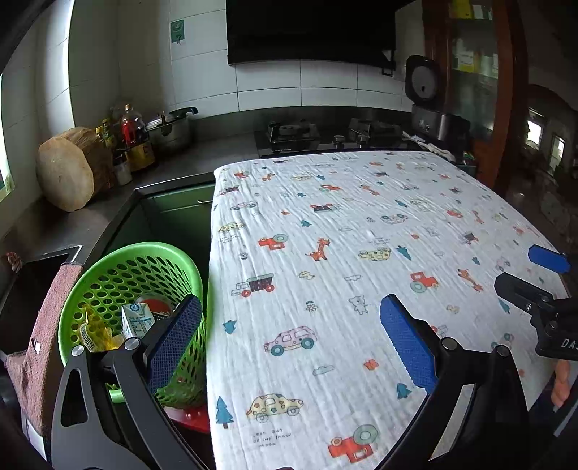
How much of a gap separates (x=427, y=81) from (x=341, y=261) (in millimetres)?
1257

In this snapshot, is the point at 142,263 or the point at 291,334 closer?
the point at 291,334

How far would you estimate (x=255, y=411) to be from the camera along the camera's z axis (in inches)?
5.97

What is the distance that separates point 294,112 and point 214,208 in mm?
863

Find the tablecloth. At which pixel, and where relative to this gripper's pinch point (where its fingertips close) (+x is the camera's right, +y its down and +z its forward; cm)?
(325, 275), offset (4.5, 1.9, 15.3)

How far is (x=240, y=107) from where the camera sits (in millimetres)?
993

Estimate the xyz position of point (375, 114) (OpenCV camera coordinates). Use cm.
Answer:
(50.4, -71.3, 112.9)

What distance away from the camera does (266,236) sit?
35.1 cm

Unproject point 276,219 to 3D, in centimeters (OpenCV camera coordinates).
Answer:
(-2.5, -2.5, 38.8)

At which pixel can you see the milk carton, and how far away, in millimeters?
(136, 320), 220 millimeters

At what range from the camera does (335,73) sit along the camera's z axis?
3.138 ft

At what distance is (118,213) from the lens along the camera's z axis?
1.615 ft

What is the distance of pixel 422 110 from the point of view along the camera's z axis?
848 mm

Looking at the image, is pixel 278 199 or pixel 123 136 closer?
pixel 278 199

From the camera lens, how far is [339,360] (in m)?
0.19

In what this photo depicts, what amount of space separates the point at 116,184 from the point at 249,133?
2.202 feet

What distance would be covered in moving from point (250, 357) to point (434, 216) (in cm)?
40.3

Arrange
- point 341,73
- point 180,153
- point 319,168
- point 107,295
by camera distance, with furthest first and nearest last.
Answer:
point 341,73, point 180,153, point 319,168, point 107,295

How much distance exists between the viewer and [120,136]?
0.64 metres
